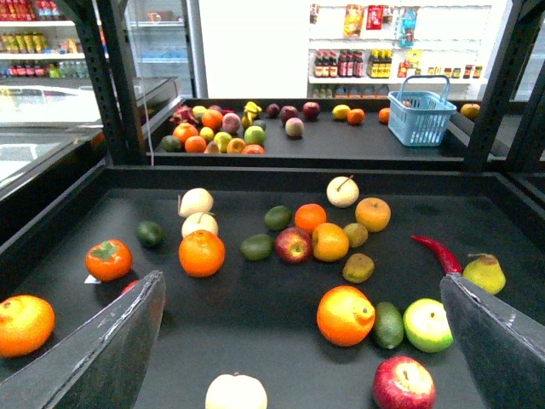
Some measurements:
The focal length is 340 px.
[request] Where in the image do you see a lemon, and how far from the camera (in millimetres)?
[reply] [341, 112], 1766 millimetres
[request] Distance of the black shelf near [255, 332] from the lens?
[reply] 607 millimetres
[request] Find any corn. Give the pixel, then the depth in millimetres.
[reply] I can't spot any corn.
